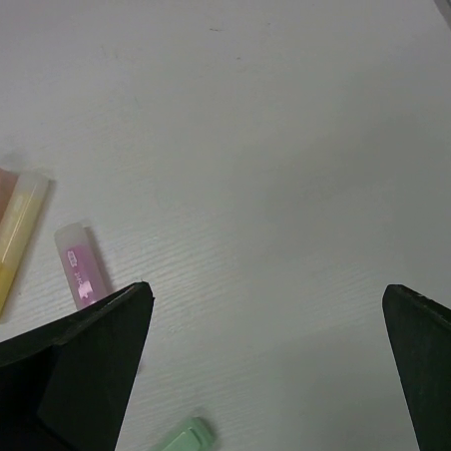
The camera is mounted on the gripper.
On the horizontal axis of the image, the gripper is positioned relative to the pink highlighter seen at (79, 259) on the right.
Horizontal move in the image needed to bring the green highlighter seen at (187, 446) to the pink highlighter seen at (79, 259): left.
Sliding the green highlighter seen at (187, 446) over to the pink highlighter seen at (79, 259) would move it in the image in this vertical direction: up.
